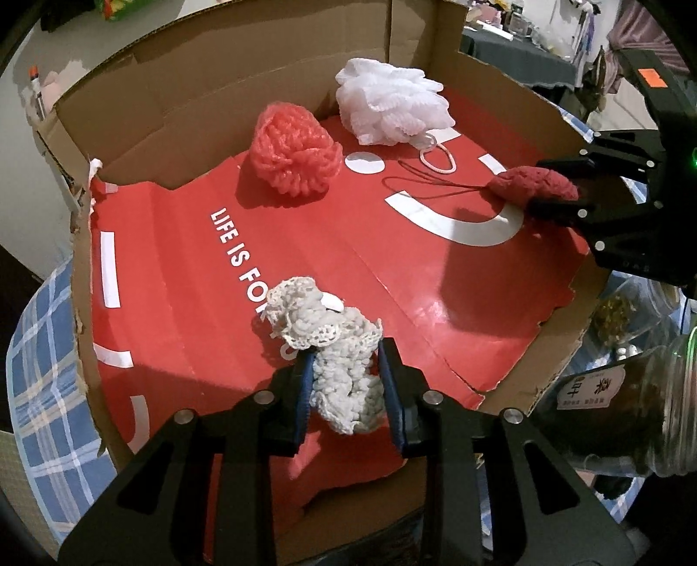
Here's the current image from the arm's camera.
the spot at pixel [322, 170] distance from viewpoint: 15.7 centimeters
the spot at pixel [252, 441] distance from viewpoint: 5.8 centimeters
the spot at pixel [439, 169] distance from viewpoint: 19.9 centimeters
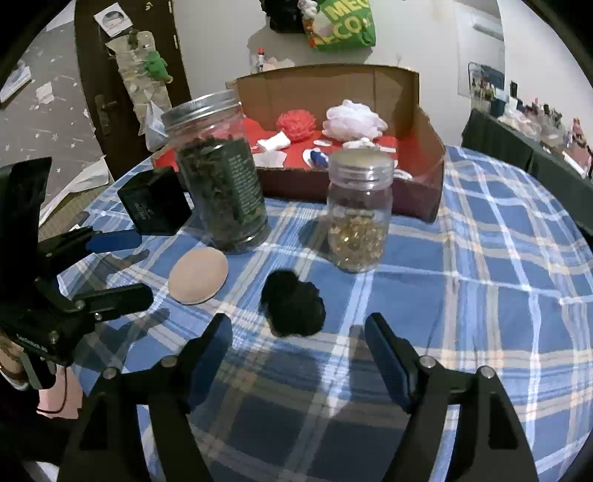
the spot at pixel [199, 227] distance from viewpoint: 22.5 centimeters
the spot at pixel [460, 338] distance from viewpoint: 11.0 centimeters
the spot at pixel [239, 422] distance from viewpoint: 9.7 centimeters
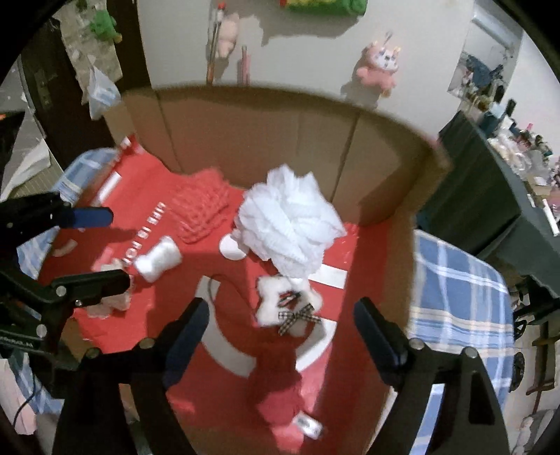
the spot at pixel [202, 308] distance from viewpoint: 10.1 centimeters
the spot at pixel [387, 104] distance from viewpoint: 76.4 centimeters
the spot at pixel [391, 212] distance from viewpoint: 20.9 centimeters
